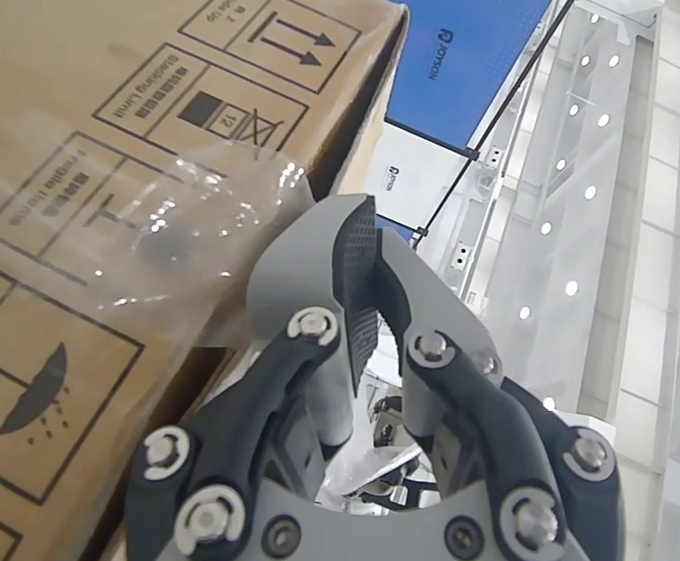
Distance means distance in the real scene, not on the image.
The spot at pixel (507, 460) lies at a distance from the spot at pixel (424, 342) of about 24 mm.
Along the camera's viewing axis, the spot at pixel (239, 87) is 121 mm out.
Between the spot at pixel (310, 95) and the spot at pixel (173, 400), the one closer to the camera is the spot at pixel (173, 400).
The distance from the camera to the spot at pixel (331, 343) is 82 mm.
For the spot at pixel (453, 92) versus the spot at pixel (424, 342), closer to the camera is the spot at pixel (424, 342).
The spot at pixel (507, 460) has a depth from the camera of 70 mm.
